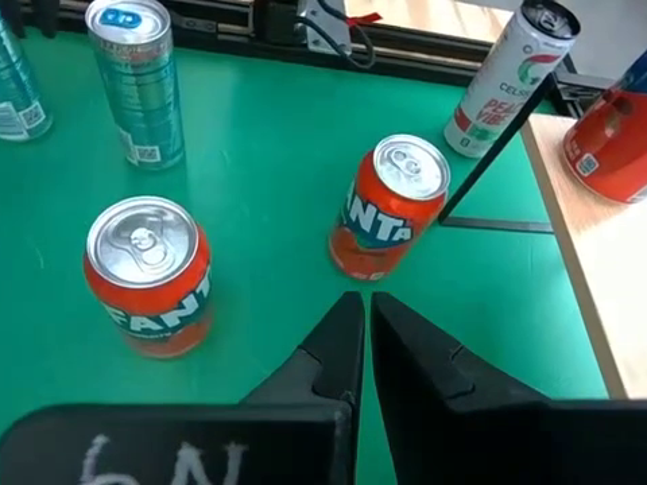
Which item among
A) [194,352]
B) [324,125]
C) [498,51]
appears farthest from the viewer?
[324,125]

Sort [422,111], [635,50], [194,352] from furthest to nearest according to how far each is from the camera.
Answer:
1. [635,50]
2. [422,111]
3. [194,352]

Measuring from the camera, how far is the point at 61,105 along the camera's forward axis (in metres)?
0.407

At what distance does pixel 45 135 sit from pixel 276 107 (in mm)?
216

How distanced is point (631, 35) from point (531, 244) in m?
2.673

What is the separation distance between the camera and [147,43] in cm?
28.3

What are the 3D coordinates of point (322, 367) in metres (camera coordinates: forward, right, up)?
(0.067, 0.000, -0.019)

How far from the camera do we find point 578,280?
24.7 centimetres

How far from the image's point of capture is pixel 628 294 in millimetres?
243

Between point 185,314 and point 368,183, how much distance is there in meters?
0.140

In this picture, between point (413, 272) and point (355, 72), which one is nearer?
point (413, 272)

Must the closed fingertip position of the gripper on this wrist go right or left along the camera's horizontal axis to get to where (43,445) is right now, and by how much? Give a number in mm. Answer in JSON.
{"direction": "left", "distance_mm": 35}

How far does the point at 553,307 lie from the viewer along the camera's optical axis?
0.406 m

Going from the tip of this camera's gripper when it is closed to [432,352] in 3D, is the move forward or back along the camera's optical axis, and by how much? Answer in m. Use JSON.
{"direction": "back", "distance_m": 0.037}

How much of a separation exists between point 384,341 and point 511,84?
1.225 feet

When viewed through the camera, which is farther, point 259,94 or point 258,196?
point 259,94

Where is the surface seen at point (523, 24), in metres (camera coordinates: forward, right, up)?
(0.354, 0.166, 0.181)

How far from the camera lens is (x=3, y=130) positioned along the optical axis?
36.0 centimetres

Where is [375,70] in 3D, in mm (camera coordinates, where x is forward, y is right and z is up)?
(510, 61, 203)

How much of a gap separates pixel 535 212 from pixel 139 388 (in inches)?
16.10

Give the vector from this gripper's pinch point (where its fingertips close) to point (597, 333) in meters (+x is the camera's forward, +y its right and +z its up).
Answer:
(0.123, 0.136, -0.032)

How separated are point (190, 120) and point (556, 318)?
1.300 ft

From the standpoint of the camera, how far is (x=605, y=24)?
234.0 cm

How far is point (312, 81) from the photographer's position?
1.602ft

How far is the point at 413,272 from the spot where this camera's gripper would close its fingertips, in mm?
293

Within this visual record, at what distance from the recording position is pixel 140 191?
380 millimetres
